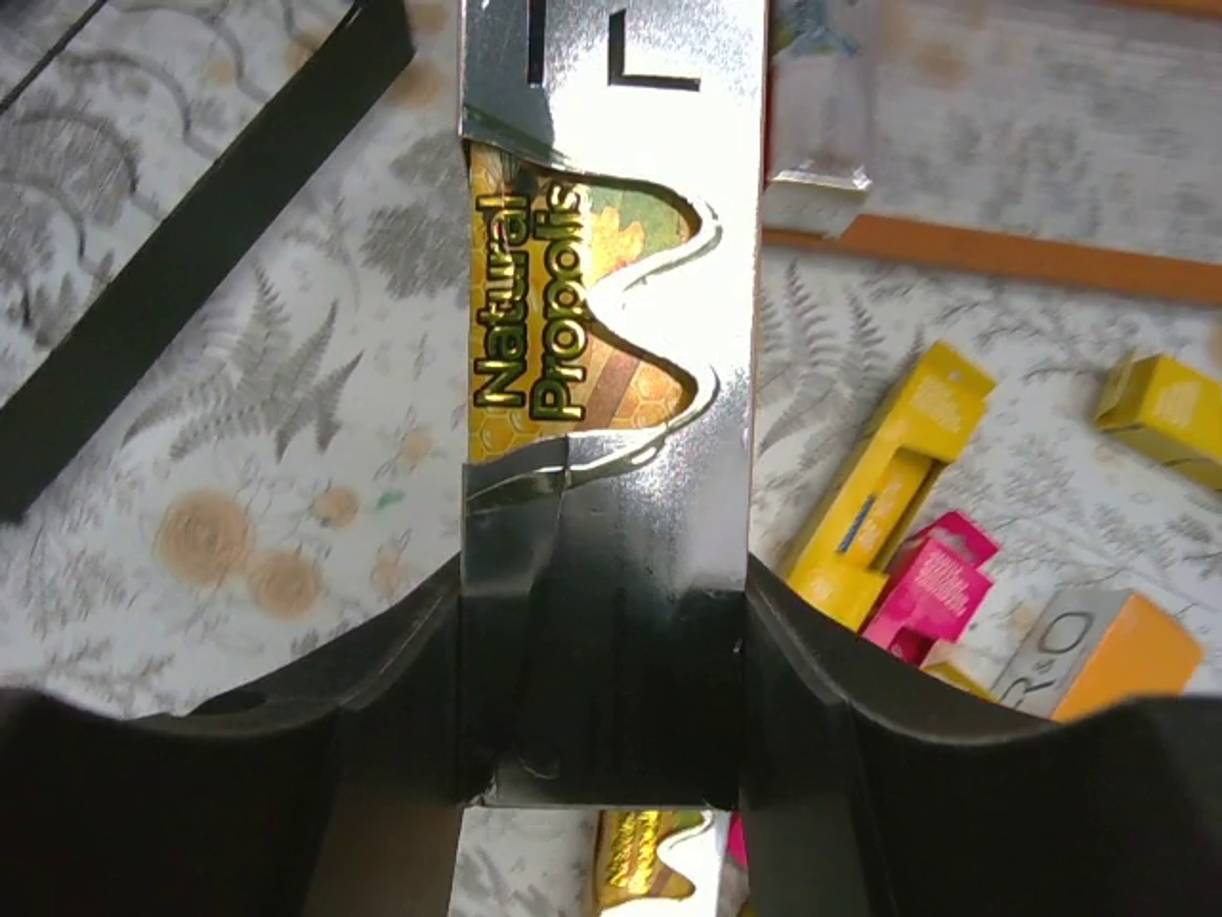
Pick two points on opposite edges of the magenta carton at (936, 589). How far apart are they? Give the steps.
Actual size ≈ 3.9 cm
Opposite edges: (894, 564), (974, 612)
Size in the image = √((974 - 894)² + (612 - 564)²) = 93 px
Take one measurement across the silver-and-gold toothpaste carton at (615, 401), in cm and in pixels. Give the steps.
Actual size ≈ 4.4 cm
Opposite edges: (469, 399), (752, 404)
Size in the image = √((752 - 469)² + (404 - 399)²) = 283 px
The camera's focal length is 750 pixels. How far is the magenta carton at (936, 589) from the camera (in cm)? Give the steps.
Depth = focal length × actual size / size in the image = 750 × 3.9 / 93 = 31.5 cm
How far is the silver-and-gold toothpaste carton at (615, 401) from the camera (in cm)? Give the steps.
Depth = focal length × actual size / size in the image = 750 × 4.4 / 283 = 11.7 cm
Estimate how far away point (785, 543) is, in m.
0.352
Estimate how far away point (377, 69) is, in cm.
32.8
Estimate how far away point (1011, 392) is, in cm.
37.8
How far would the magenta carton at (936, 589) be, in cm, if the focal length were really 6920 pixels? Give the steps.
Depth = focal length × actual size / size in the image = 6920 × 3.9 / 93 = 290.2 cm
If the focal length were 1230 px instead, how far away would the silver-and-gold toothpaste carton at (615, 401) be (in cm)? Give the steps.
Depth = focal length × actual size / size in the image = 1230 × 4.4 / 283 = 19.1 cm
